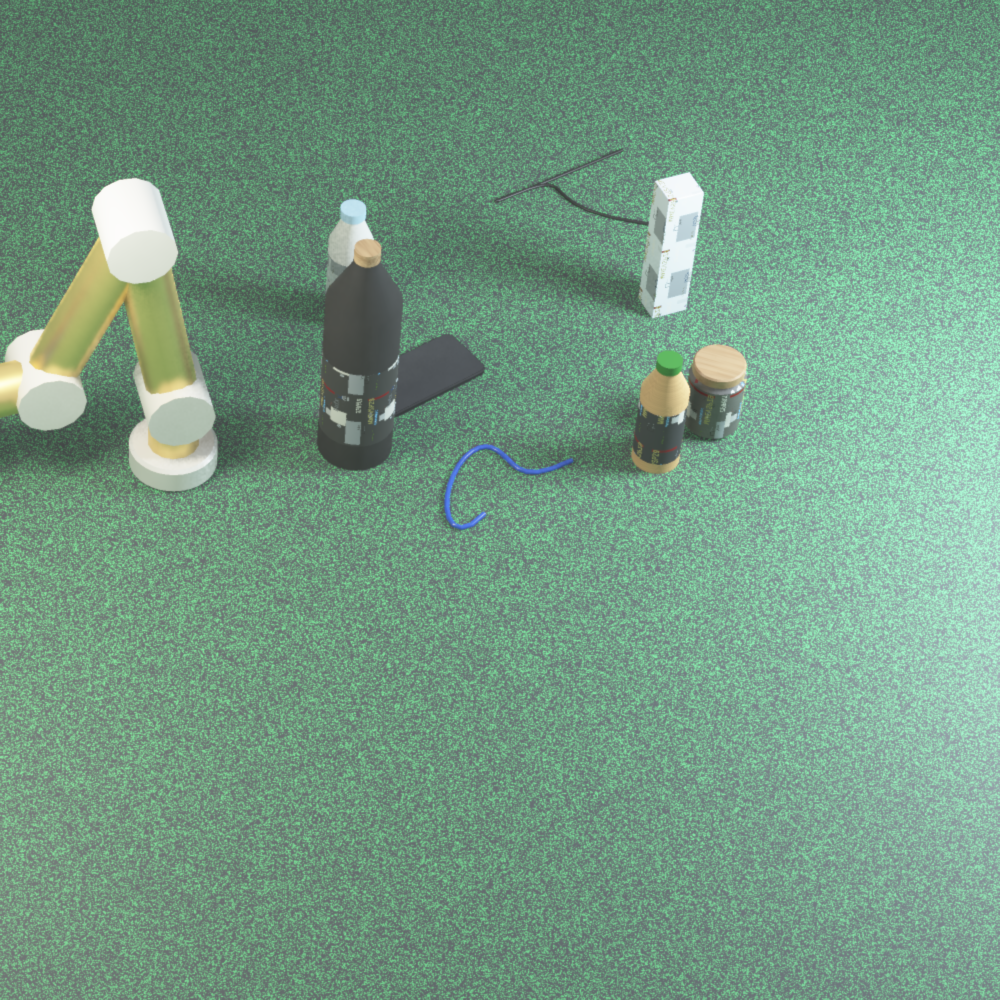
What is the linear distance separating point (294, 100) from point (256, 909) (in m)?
1.295

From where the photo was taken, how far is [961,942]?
12.924 feet

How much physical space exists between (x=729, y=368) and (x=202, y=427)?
0.622 m

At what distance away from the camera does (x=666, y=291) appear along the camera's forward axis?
14.885 ft

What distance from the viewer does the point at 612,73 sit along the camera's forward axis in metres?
4.877

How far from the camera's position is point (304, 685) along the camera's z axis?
4116 millimetres

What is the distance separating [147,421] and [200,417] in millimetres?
60

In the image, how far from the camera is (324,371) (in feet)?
13.997

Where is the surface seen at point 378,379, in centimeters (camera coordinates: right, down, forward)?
(-13.8, -13.7, 424.7)

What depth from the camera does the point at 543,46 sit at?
490.4 centimetres

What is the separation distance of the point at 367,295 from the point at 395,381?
0.492ft

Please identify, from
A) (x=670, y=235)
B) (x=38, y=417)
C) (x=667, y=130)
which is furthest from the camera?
(x=667, y=130)

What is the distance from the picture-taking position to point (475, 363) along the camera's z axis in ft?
14.675

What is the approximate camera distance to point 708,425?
14.449 feet

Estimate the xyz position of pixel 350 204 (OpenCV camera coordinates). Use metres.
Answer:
(-0.176, -0.348, 4.407)

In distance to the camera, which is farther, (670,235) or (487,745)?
(670,235)

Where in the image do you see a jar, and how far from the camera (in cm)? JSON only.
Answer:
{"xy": [716, 391], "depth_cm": 436.6}

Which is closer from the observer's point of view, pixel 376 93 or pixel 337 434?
pixel 337 434
